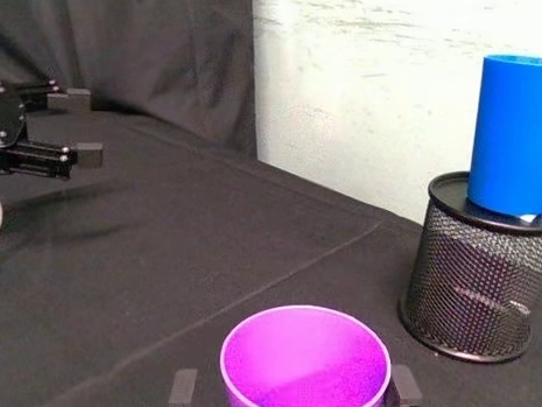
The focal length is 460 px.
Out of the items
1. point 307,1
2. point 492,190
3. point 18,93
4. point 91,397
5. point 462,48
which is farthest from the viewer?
point 307,1

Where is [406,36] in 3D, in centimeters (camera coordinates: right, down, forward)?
(20.5, -25.3, 72.0)

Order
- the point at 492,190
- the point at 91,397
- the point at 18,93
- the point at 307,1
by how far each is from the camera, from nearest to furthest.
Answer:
the point at 91,397, the point at 492,190, the point at 18,93, the point at 307,1

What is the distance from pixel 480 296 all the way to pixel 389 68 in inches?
21.90

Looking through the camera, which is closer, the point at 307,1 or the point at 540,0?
the point at 540,0

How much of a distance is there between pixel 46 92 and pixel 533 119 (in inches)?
13.90

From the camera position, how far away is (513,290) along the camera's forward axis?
265 millimetres

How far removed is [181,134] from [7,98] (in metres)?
0.365

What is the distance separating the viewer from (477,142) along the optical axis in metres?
0.271

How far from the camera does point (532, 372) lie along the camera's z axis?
282 millimetres

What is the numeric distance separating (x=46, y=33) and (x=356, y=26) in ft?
1.602

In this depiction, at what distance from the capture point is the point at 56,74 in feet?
2.391

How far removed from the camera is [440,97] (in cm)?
70.2

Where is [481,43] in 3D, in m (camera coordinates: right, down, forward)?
(0.284, -0.215, 0.639)

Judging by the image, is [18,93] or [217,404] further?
[18,93]

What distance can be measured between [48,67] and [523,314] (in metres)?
0.725

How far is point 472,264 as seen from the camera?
0.874ft

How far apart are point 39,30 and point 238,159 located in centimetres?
36.8

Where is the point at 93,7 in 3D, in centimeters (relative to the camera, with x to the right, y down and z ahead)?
(-26.8, -29.5, 70.4)

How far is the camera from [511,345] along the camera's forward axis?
0.953ft

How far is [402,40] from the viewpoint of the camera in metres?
0.726

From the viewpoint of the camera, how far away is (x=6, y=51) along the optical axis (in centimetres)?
68.0

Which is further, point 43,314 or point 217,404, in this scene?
point 43,314
